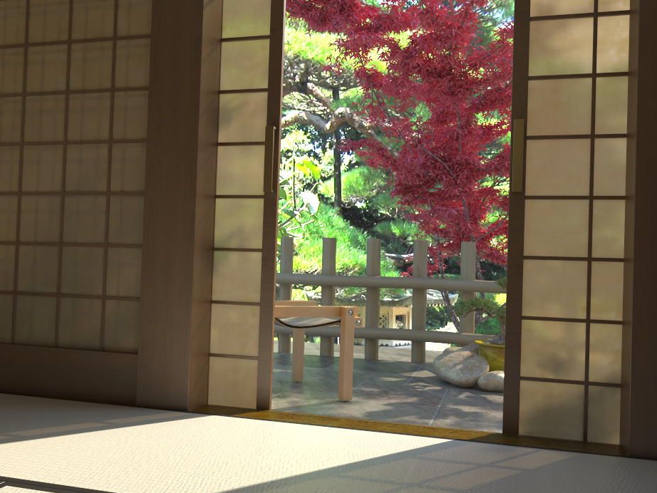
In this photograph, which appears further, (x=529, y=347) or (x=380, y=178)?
(x=380, y=178)

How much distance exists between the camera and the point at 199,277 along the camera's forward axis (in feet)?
9.38

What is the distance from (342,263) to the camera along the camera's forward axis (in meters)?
8.92

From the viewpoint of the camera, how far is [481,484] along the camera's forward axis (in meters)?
1.92

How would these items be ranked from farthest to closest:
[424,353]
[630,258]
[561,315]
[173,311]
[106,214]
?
1. [424,353]
2. [106,214]
3. [173,311]
4. [561,315]
5. [630,258]

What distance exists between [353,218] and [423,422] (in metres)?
5.92

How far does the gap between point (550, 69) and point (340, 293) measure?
255 inches

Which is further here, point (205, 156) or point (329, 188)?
point (329, 188)

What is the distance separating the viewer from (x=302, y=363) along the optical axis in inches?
164

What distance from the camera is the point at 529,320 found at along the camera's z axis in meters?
2.61

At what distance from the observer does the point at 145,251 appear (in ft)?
9.41

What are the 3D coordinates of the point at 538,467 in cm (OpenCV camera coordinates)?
(71, 74, 212)

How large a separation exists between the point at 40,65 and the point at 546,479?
2.94 meters

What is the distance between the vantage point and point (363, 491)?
6.00 ft

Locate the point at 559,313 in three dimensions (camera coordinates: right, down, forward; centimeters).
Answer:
(94, 28, 258)

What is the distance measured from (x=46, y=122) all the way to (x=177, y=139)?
2.61 feet

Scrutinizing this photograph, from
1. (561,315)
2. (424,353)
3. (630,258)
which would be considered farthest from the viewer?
(424,353)

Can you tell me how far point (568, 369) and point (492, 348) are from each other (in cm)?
187

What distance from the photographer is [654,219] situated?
2315 mm

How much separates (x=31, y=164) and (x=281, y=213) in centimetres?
580

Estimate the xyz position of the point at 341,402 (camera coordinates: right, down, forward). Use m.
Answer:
(0.08, 0.89, 3.58)

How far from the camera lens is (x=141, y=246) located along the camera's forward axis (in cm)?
297

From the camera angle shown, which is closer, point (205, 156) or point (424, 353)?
point (205, 156)
